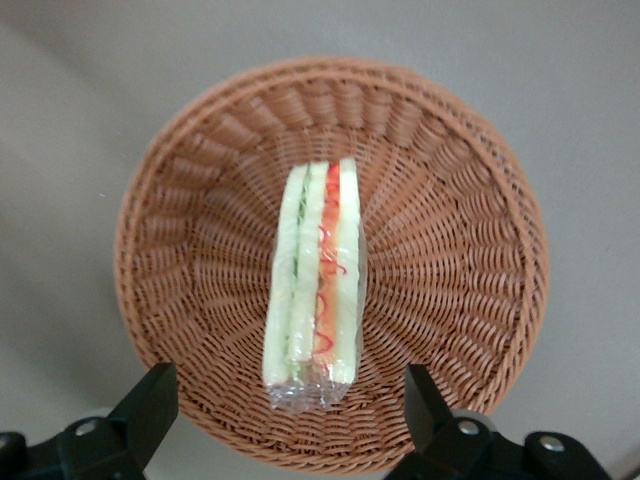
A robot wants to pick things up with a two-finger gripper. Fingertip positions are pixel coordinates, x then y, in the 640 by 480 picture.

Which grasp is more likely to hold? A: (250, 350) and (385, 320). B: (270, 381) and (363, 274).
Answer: A

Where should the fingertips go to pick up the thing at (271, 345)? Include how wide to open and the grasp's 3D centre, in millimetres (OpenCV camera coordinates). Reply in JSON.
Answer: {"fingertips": [[250, 325], [379, 323]], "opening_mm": 72, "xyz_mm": [-5, 44, 215]}

